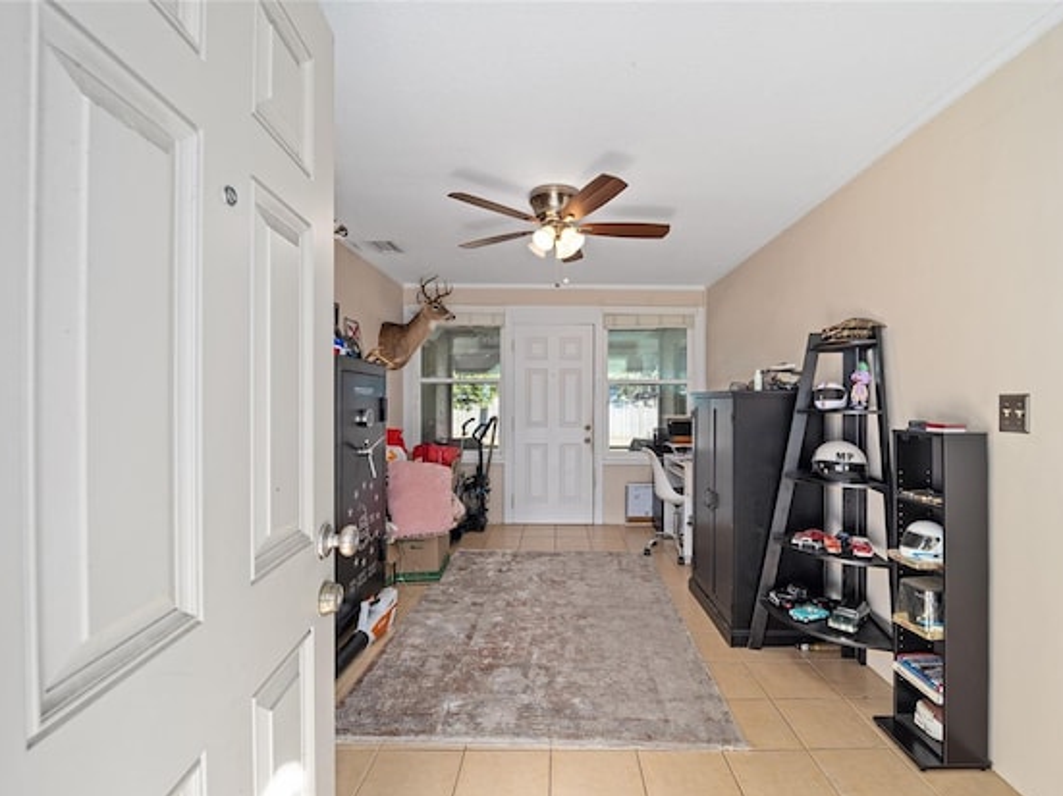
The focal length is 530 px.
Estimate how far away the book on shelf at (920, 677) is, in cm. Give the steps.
Endpoints: (893, 660), (943, 700)
Physical size ≈ 23.8 cm
Size in the image = √((943 - 893)² + (700 - 660)²) = 64 px
Depth = focal length × physical size / size in the image = 530 × 23.8 / 64 = 197.1 cm
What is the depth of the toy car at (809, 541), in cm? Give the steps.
Endpoints: (791, 537), (826, 541)
Physical size ≈ 17.3 cm
Size in the image = √((826 - 791)² + (541 - 537)²) = 35 px
Depth = focal length × physical size / size in the image = 530 × 17.3 / 35 = 262.0 cm
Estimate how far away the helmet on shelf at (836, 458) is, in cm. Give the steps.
Endpoints: (811, 460), (866, 460)
Physical size ≈ 26.1 cm
Size in the image = 866 - 811 = 55 px
Depth = focal length × physical size / size in the image = 530 × 26.1 / 55 = 251.5 cm
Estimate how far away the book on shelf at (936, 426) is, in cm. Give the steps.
Endpoints: (907, 424), (966, 428)
Physical size ≈ 21.6 cm
Size in the image = √((966 - 907)² + (428 - 424)²) = 59 px
Depth = focal length × physical size / size in the image = 530 × 21.6 / 59 = 194.0 cm
